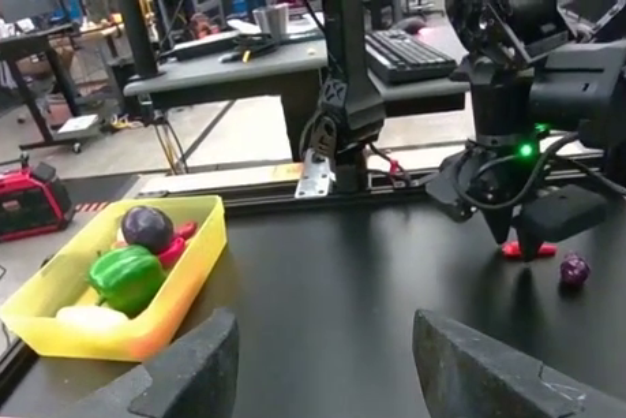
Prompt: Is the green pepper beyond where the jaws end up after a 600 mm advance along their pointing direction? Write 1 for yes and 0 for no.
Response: 0

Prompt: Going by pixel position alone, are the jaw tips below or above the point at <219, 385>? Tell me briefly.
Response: The jaw tips appear above the point at <219, 385> in the image.

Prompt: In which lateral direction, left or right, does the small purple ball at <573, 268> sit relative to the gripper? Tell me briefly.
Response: That's right.

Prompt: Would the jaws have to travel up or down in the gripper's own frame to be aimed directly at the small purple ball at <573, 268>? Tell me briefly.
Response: It's down.

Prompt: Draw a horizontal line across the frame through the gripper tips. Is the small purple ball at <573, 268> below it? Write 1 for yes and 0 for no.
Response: 0.

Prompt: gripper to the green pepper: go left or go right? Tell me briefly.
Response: Pretty sure it's left.

